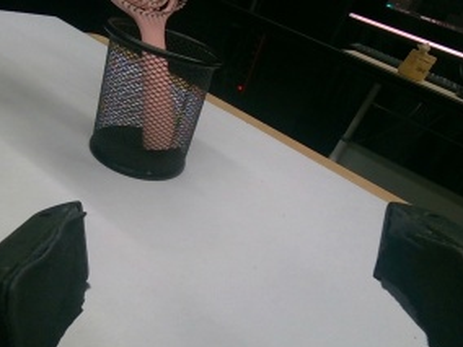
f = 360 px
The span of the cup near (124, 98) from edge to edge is 3.0 inches.
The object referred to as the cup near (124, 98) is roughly 4.9 inches long.
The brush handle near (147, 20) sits 10.7 inches from the camera.
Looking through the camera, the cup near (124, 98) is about 9.8 inches away.
